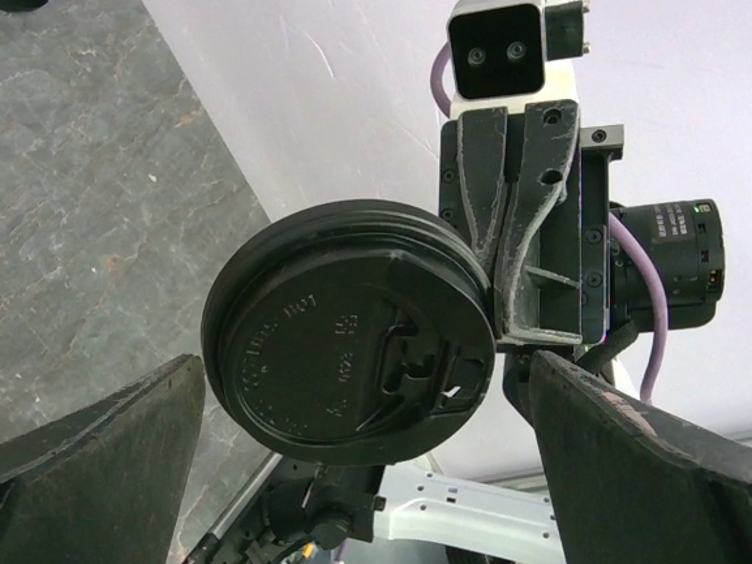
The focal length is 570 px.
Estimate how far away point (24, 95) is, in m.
0.528
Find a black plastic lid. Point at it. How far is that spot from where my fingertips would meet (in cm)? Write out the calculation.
Where the fingertips would meet: pixel (363, 366), depth ≈ 14.9 cm
Black plastic lid: pixel (348, 334), depth ≈ 15.6 cm
Ahead = object depth - fingertip depth = 15.6 - 14.9 = 0.7 cm
Right of the fingertips ≈ -0.4 cm
Down from the fingertips ≈ -0.8 cm
Straight-line distance = sqrt(ahead^2 + right^2 + down^2) = sqrt(0.7^2 + (-0.4)^2 + (-0.8)^2) = 1.1 cm
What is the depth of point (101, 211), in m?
0.557
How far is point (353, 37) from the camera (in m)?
0.667
